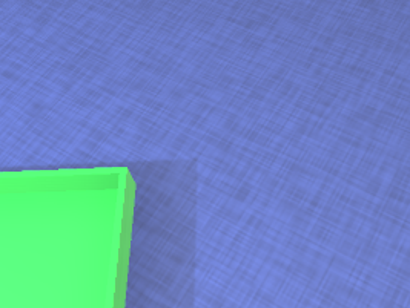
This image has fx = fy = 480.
**What depth does the camera see the spot at 280,270 at, in centimeters? Format: JSON**
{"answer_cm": 33.6}

**Compute the depth of the spot at 60,129 in camera coordinates. Answer in centimeters. Format: JSON**
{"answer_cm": 42.2}

**For this image, determine the depth of the spot at 48,146. Answer in centimeters. Format: JSON**
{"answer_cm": 41.4}

**What's the z-distance of the spot at 405,83 from the camera, in centimeters? Format: JSON**
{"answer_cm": 40.8}

**Using depth, how far is the spot at 405,83 from the spot at 280,270, in centimeters? Format: JSON**
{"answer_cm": 19.9}

**distance from camera to the spot at 341,224, in centimeters? Format: JSON**
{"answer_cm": 34.8}

